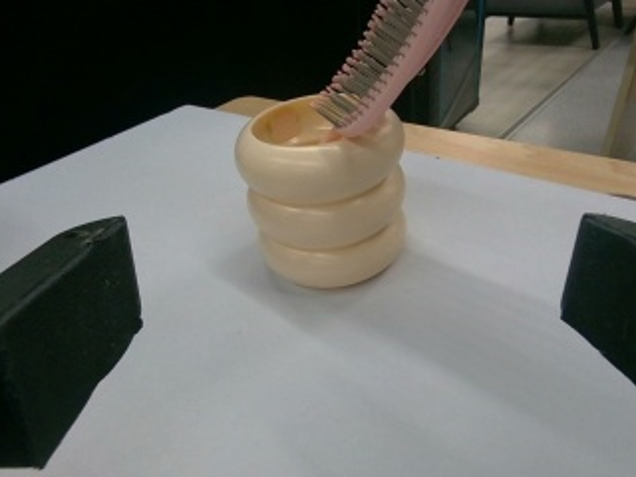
(1) Distance between the cream ribbed cup @ (324, 195) and the spot at (487, 24) please
Answer in cm. Roughly is fine.
Solution: about 401 cm
(2) Which sits closer to the camera, the pink hairbrush @ (386, 52) or the cream ribbed cup @ (324, 195), in this frame?
Solution: the pink hairbrush
(3) Which is the closer of the two, the spot at (487, 24) or the spot at (529, 171)?
Solution: the spot at (529, 171)
(4) What distance is the spot at (621, 64) from the camera at, in cm? Roughly is fine.
Solution: about 246 cm
(5) Is it the spot at (450, 215) or the spot at (386, 136) that's closer to the camera?
Solution: the spot at (386, 136)
(6) Farther one, the spot at (114, 104) or the spot at (98, 257)?
Solution: the spot at (114, 104)
(7) Straight-line distance, the spot at (98, 257) to the pink hairbrush @ (386, 52), in cm? Roughly is fine.
Solution: about 16 cm
